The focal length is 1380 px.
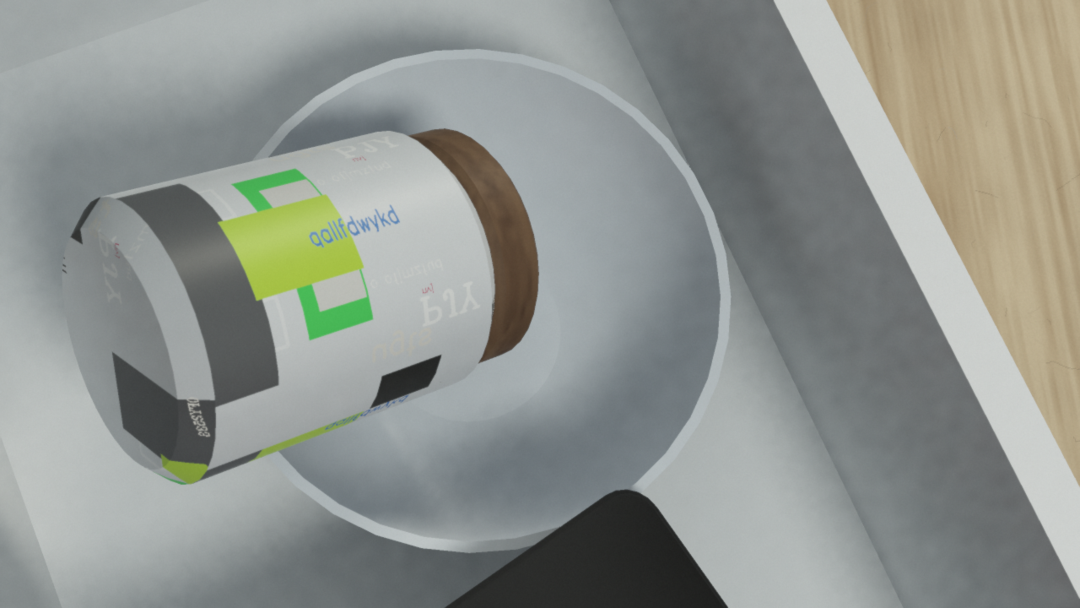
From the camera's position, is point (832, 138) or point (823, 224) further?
point (823, 224)

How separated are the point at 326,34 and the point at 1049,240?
0.254 meters

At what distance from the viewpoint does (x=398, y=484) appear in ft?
1.339

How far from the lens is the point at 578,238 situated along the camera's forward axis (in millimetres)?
442

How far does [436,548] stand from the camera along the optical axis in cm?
37.2

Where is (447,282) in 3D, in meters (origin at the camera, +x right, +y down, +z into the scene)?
(-0.023, -0.005, 0.343)

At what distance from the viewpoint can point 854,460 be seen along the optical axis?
0.423 m

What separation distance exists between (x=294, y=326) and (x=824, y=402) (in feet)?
0.603

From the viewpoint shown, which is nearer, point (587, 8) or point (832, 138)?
point (832, 138)

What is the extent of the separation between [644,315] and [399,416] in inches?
3.23

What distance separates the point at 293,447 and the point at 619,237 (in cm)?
12.1

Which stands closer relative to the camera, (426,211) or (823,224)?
(426,211)

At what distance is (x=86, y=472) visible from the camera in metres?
0.421

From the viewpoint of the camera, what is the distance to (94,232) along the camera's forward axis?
0.318 m

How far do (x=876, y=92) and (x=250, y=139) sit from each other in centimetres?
21.3

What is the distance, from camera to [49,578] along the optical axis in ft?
1.346

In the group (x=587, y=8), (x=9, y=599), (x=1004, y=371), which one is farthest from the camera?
(x=587, y=8)

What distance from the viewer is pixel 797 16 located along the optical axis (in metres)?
0.350

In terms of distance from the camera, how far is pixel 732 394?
444mm

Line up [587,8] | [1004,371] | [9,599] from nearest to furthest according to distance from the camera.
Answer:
[1004,371] → [9,599] → [587,8]

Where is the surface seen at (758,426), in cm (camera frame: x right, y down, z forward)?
(7.0, 3.9, 44.3)

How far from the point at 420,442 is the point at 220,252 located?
5.21 inches

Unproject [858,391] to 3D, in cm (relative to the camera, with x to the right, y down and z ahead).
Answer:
(9.2, 2.5, 39.8)
